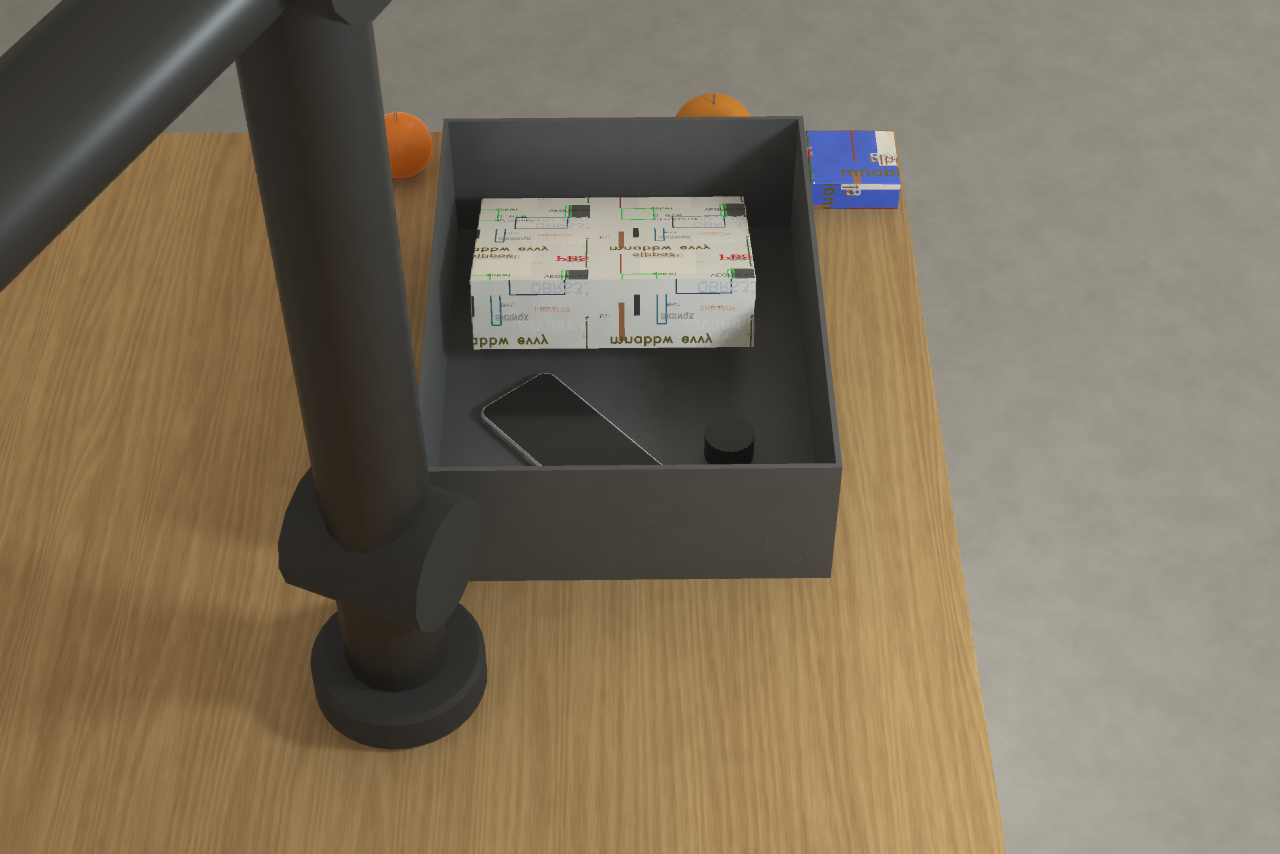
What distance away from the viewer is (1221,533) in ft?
8.46

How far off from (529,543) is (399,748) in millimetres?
178

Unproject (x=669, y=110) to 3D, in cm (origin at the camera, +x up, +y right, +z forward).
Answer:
(51.5, 4.8, 320.8)

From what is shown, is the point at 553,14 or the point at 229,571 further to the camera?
the point at 553,14

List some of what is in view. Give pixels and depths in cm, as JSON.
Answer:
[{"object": "box", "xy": [612, 273], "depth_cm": 153.4}]

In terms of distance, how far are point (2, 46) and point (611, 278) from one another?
215.9 centimetres

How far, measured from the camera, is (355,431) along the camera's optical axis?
3.787 feet

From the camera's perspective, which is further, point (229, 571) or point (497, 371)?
point (497, 371)

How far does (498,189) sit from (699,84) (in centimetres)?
162.0

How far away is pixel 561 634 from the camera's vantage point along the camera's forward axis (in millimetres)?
1419

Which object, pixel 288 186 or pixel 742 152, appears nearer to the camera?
pixel 288 186

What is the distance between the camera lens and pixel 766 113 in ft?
10.51

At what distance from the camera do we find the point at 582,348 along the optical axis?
1.62m

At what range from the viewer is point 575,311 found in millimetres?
1538

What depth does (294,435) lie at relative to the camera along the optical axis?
1.56 meters

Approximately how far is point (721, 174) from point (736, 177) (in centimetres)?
1.3

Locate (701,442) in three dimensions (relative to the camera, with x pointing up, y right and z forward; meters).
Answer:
(-0.012, 0.048, 1.547)

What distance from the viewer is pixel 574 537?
1.42 m
